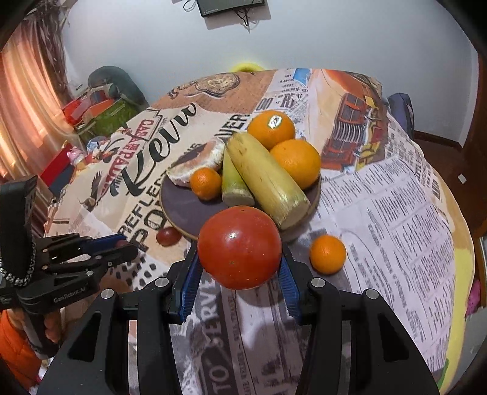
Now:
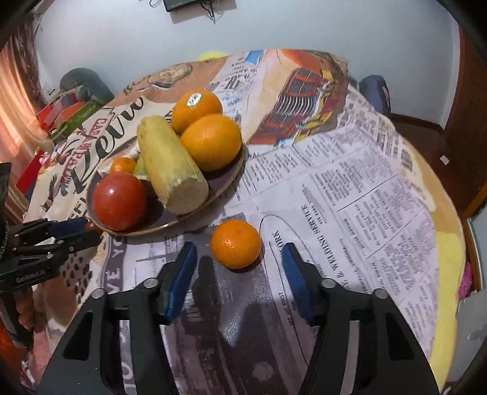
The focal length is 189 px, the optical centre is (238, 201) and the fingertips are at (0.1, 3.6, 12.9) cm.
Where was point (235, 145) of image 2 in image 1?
[317, 170]
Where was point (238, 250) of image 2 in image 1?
[334, 259]
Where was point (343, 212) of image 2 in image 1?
[394, 230]
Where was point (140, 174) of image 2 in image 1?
[235, 187]
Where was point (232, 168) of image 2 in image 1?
[313, 189]
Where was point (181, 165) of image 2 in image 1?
[293, 187]
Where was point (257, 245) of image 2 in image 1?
[345, 255]
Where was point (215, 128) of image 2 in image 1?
[303, 153]
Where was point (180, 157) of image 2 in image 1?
[288, 179]
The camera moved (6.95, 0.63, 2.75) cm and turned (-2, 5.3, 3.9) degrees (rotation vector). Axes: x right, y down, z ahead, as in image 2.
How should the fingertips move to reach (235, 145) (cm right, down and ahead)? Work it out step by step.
In image 1: (317, 170)
Lens distortion: too large to triangulate
Estimated depth ≈ 17.0 cm
Right of the camera ≈ -0.3 cm
Down from the camera ≈ -5.2 cm
From the fingertips = (right, down, depth) - fingertips = (-0.3, -5.2, 17.0) - (0.1, 3.6, 12.9) = (-0.4, -8.8, 4.1) cm
If I closed now, would that point be between the fingertips? no
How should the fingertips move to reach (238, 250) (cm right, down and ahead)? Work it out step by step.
In image 1: (334, 259)
Lens distortion: too large to triangulate
Estimated depth ≈ 11.6 cm
Right of the camera = (x - centre x) × depth / focal length = (238 - 238) × 11.6 / 189 = 0.0 cm
Down from the camera = (y - centre y) × depth / focal length = (250 - 201) × 11.6 / 189 = 3.0 cm
From the fingertips = (right, down, depth) - fingertips = (0.0, 3.0, 11.6) - (0.1, 3.6, 12.9) = (-0.1, -0.6, -1.3) cm
If I closed now, would that point be between the fingertips? yes
